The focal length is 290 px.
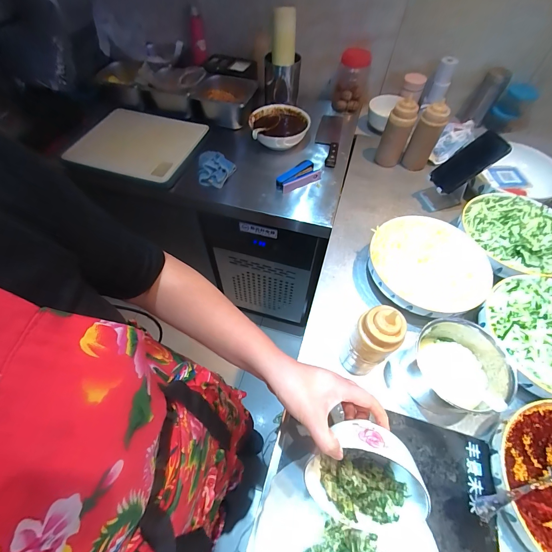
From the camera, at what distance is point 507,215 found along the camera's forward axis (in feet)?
2.105

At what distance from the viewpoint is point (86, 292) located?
0.756 ft

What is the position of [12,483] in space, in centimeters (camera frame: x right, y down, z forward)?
(-13.6, 10.7, 15.0)

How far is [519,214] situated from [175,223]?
844 mm

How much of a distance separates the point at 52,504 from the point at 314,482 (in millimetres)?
288

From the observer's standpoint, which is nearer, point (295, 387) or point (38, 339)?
point (38, 339)

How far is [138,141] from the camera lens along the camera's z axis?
1.027 m

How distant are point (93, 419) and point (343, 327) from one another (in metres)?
0.497

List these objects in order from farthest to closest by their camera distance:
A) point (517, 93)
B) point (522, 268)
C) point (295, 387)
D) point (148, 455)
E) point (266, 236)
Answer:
point (517, 93) > point (266, 236) > point (522, 268) > point (295, 387) > point (148, 455)

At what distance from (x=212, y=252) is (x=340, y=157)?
49.6 cm

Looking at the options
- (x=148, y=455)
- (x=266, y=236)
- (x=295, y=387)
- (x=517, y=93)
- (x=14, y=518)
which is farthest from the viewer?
(x=517, y=93)

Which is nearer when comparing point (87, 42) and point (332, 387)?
point (332, 387)

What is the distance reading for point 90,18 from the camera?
3.012 ft

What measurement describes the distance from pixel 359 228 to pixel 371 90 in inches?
22.72

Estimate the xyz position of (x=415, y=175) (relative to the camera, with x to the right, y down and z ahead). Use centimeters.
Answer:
(38.9, -28.3, 82.9)

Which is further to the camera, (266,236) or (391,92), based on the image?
(391,92)

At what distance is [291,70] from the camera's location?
88.5 cm

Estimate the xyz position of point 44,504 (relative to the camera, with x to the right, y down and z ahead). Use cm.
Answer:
(-12.8, 12.5, 16.0)

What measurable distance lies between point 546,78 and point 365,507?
122.2 cm

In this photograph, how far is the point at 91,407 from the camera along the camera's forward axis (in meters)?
0.188

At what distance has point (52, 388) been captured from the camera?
0.171 metres

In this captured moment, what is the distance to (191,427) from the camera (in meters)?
0.381

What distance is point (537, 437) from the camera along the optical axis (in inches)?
17.62
